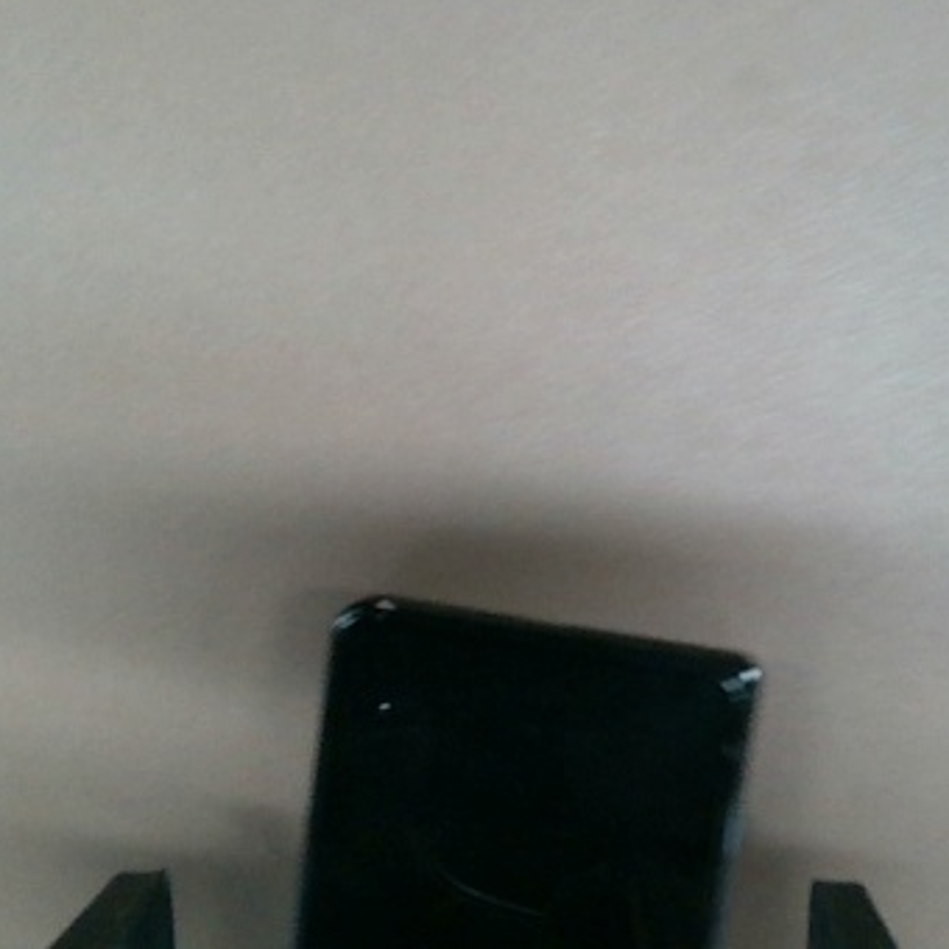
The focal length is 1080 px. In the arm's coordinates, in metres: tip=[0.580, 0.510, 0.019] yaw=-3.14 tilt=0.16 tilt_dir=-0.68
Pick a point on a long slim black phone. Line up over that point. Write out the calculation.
Long slim black phone: pixel (512, 897)
Spot straight below the gripper: (516, 868)
Offset right in the image ≈ -0.001 m
Offset up in the image ≈ -0.005 m
Image right, in the arm's axes = (cos(yaw), sin(yaw)) = (cos(-3.14), sin(-3.14)) = (-1.000, -0.002)
Image up, in the arm's axes = (-sin(yaw), cos(yaw)) = (0.002, -1.000)
Move = offset right × image right + offset up × image up = -0.001 × (-1.000, -0.002) + (-0.005) × (0.002, -1.000) = (0.001, 0.005) m
Target = tip + move = (0.580, 0.510) + (0.001, 0.005) = (0.581, 0.515) m
Distance to move = √(0.001² + 0.005²) = 0.005 m
Lined up before the move (within 0.02 m)? 0.005 < 0.02, so yes
